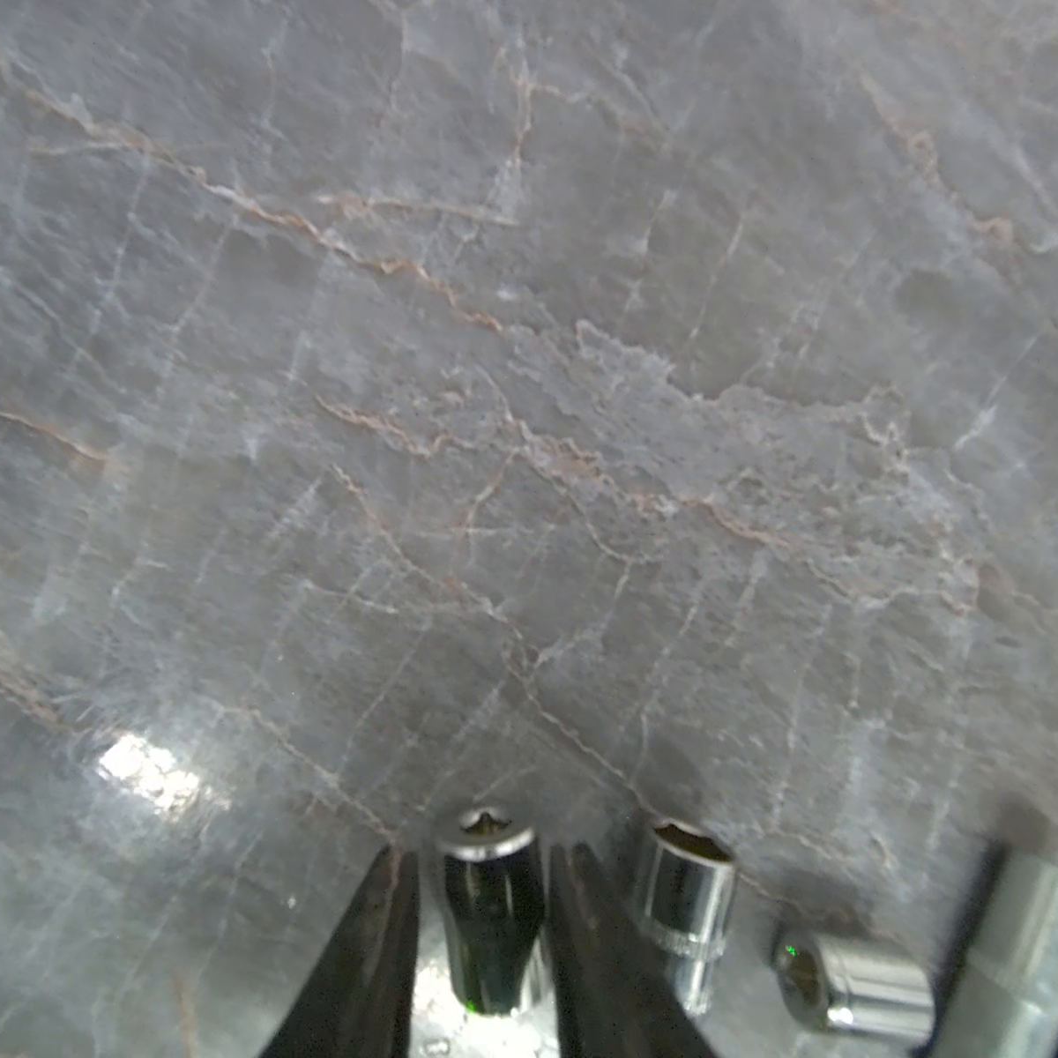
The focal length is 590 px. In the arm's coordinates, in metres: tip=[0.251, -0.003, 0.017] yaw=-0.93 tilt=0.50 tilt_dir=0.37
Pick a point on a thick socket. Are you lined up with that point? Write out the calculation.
Thick socket: pixel (501, 850)
Spot straight below the gripper: (481, 869)
Gap right in the image: about 0.003 m
Gap up in the image: about 0.005 m
Image right, in the arm's axes = (cos(yaw), sin(yaw)) = (cos(-0.93), sin(-0.93)) = (0.598, -0.802)
Image up, in the arm's axes = (-sin(yaw), cos(yaw)) = (0.802, 0.598)
Move = gap right * image right + gap up * image up = 0.003 * (0.598, -0.802) + 0.005 * (0.802, 0.598) = (0.006, 0.001) m
Goal = tip + move = (0.251, -0.003) + (0.006, 0.001) = (0.257, -0.002) m
Distance to move = sqrt(0.006^2 + 0.001^2) = 0.006 m
Lined up (within 0.02 m)? 0.006 < 0.02, so yes
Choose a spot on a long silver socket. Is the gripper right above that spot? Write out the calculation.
Long silver socket: pixel (1036, 938)
Spot straight below the gripper: (481, 869)
Gap right in the image: about 0.105 m
Gap up in the image: about -0.021 m
Image right, in the arm's axes = (cos(yaw), sin(yaw)) = (cos(-0.93), sin(-0.93)) = (0.598, -0.802)
Image up, in the arm's axes = (-sin(yaw), cos(yaw)) = (0.802, 0.598)
Move = gap right * image right + gap up * image up = 0.105 * (0.598, -0.802) + (-0.021) * (0.802, 0.598) = (0.046, -0.097) m
Goal = tip + move = (0.251, -0.003) + (0.046, -0.097) = (0.297, -0.100) m
Distance to move = sqrt(0.046^2 + (-0.097)^2) = 0.107 m
Lined up (within 0.02 m)? 0.107 >= 0.02, so no
